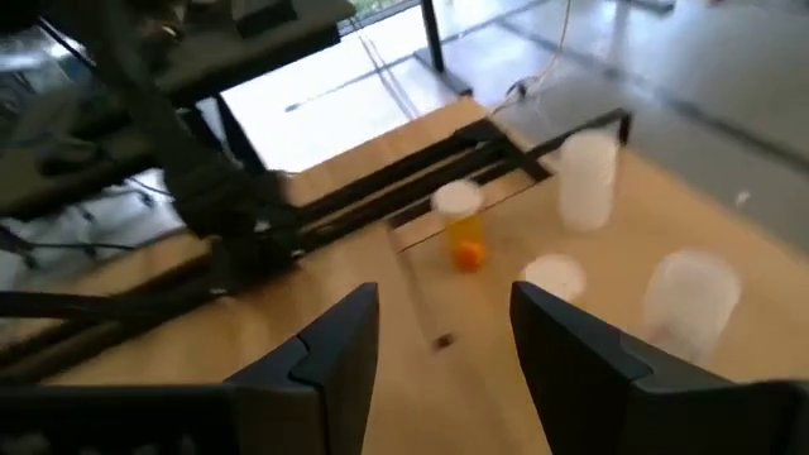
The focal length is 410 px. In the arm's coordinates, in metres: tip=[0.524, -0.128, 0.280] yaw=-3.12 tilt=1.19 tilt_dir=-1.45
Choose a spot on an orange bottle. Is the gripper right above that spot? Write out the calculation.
Orange bottle: at (462, 236)
Going straight down, the gripper lands: below the picture
Gap right in the picture ≈ -0.002 m
Gap up in the picture ≈ 0.117 m
Picture right, in the arm's axes = (cos(yaw), sin(yaw)) = (cos(-3.12), sin(-3.12)) = (-1.000, -0.022)
Picture up, in the arm's axes = (-sin(yaw), cos(yaw)) = (0.022, -1.000)
Move = gap right × picture right + gap up × picture up = -0.002 × (-1.000, -0.022) + 0.117 × (0.022, -1.000) = (0.005, -0.117) m
Goal = tip + move = (0.524, -0.128) + (0.005, -0.117) = (0.529, -0.245) m
Distance to move = √(0.005² + (-0.117)²) = 0.117 m
Lined up (within 0.02 m)? 0.117 ≥ 0.02, so no
